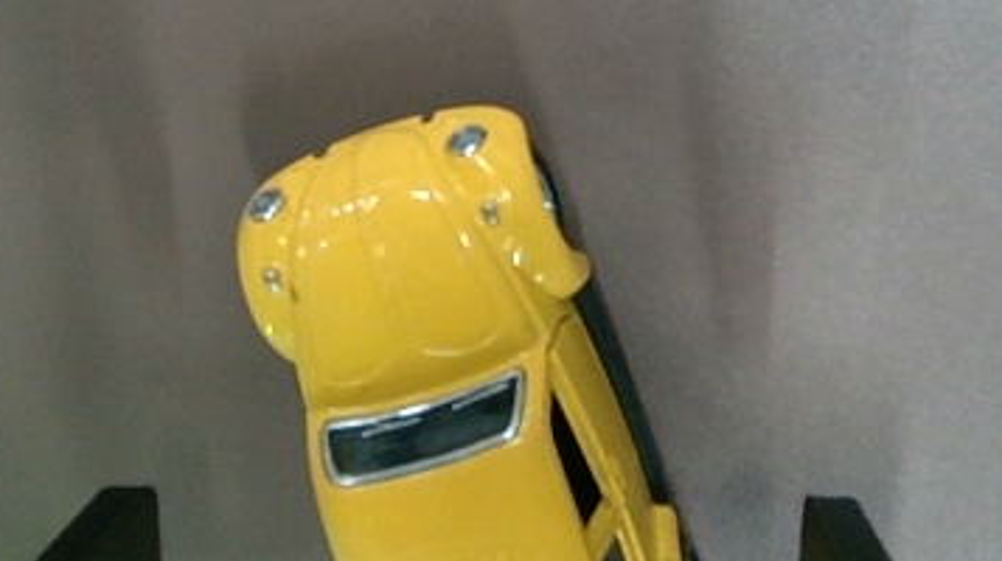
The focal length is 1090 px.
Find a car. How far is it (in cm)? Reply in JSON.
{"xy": [472, 424], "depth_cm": 14.8}
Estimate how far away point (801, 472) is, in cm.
17.6
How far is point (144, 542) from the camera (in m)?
0.15
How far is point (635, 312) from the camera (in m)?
0.17
